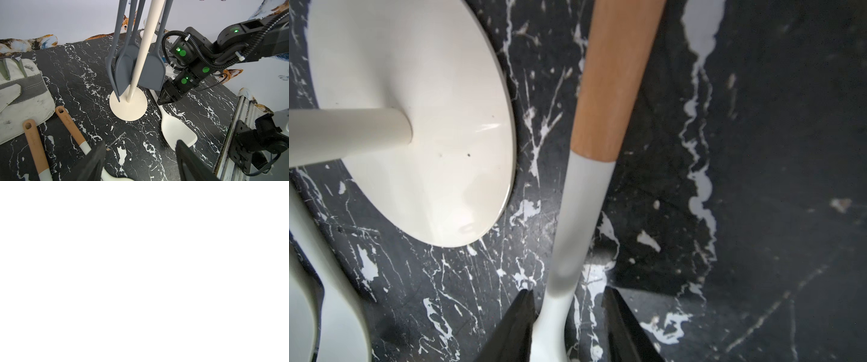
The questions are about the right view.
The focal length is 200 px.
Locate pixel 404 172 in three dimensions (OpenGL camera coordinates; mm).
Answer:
(-99, 6, -121)

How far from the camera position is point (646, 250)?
3.56 inches

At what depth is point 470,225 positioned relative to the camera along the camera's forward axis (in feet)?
0.381

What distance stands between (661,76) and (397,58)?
117mm

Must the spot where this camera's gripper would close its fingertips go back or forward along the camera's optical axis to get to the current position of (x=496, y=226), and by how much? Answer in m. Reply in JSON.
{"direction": "forward", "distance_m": 0.021}

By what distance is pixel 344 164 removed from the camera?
147 mm

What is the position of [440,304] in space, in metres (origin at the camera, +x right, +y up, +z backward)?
(-0.106, -0.092, -0.166)

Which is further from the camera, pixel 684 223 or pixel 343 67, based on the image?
pixel 343 67

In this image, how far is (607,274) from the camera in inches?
4.00

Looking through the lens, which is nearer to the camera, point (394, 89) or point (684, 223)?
point (684, 223)

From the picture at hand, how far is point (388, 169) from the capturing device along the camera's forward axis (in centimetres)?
12.5

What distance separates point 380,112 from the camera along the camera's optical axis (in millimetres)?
97

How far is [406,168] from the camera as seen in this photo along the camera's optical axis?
11.9 cm

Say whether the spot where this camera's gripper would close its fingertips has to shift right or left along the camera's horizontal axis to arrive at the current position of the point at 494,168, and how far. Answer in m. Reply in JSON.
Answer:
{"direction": "left", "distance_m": 0.036}

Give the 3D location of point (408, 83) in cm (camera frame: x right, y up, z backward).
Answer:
(-7.8, 4.5, -9.8)

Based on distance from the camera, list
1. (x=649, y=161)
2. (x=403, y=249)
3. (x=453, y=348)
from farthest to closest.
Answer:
(x=453, y=348)
(x=403, y=249)
(x=649, y=161)

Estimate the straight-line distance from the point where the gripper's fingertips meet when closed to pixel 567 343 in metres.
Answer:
0.056

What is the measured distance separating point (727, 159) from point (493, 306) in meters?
0.157

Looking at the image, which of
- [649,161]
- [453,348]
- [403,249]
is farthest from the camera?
[453,348]

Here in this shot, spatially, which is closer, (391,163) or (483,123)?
(483,123)

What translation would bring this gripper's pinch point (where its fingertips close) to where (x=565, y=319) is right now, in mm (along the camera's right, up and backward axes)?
(-2, -25, -26)

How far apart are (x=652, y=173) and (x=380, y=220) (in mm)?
196

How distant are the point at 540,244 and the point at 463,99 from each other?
0.248 feet

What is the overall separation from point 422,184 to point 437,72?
0.199 ft

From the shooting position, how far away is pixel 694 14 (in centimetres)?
6.0

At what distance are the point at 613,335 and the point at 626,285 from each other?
27 millimetres

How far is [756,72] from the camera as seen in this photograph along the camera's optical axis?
0.197ft
